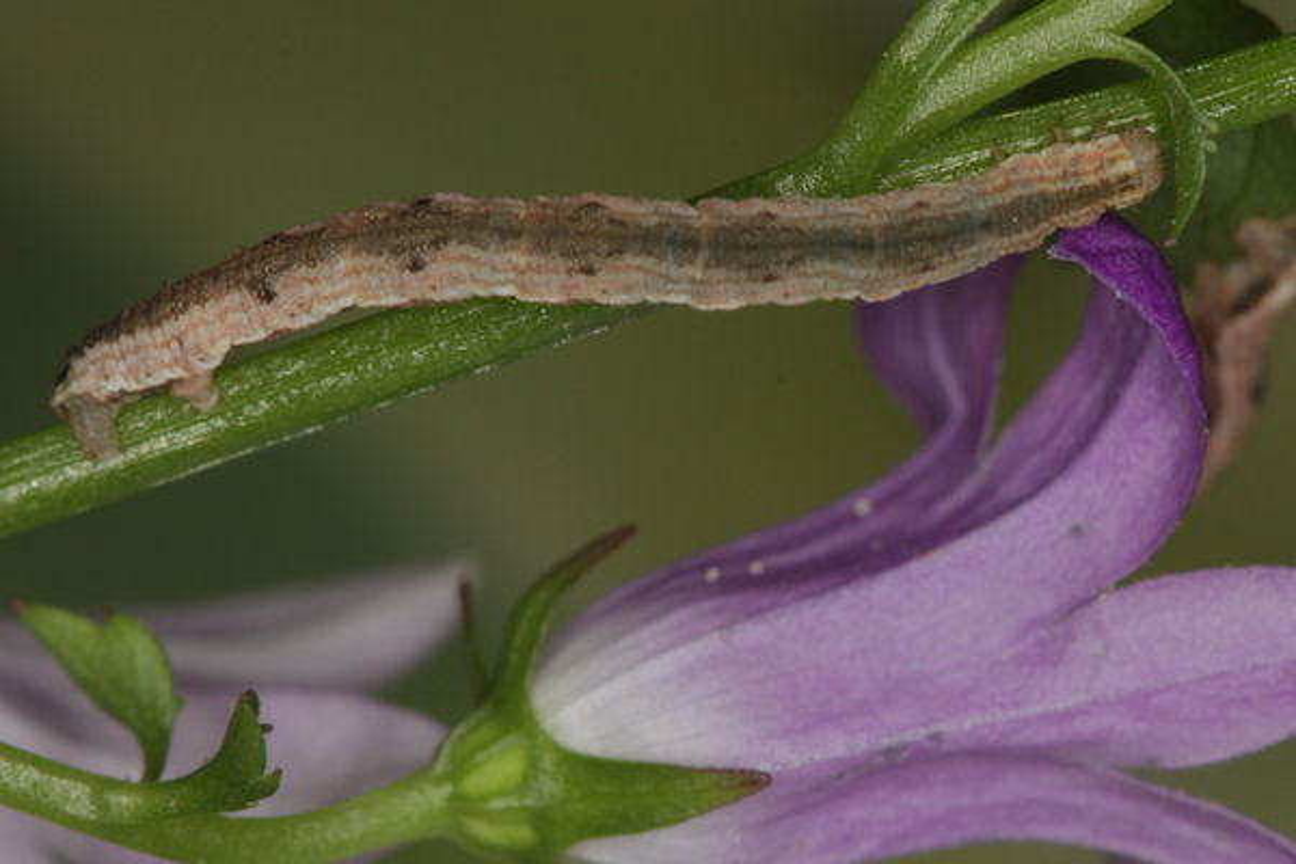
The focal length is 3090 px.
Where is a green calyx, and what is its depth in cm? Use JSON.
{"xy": [554, 776], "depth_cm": 5.3}
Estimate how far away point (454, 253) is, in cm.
5.1
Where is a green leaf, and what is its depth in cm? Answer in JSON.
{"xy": [115, 672], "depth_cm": 5.0}
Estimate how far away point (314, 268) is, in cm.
5.2
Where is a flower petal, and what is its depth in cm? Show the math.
Position in the image: (919, 605)
Edges: (575, 748), (1197, 398)
Apparent size = √((1197 − 575)² + (748 − 398)²) = 714 px
True size ≈ 1.2 cm
Distance from the camera = focal length × true size ÷ apparent size = 3090 × 1.2 ÷ 714 = 5.2 cm
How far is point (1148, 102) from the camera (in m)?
0.05
